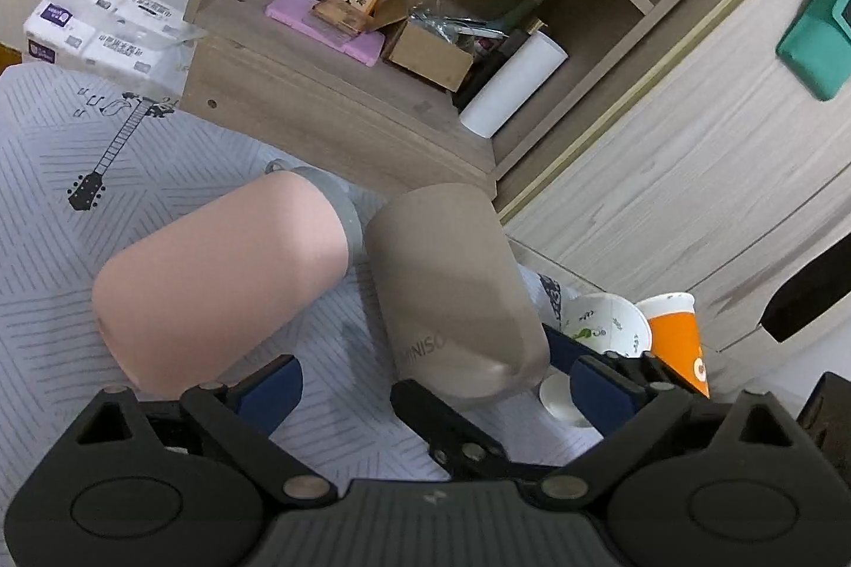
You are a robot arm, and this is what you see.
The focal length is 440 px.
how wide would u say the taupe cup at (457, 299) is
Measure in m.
Around 0.068 meters.
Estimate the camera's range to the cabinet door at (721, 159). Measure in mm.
Around 472 millimeters.
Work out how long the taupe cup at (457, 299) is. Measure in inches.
Around 4.1 inches.
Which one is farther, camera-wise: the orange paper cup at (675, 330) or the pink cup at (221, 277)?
The orange paper cup.
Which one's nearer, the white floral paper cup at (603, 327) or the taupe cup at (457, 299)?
The taupe cup.
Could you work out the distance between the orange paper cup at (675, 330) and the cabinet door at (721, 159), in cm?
Around 30.3 centimeters.
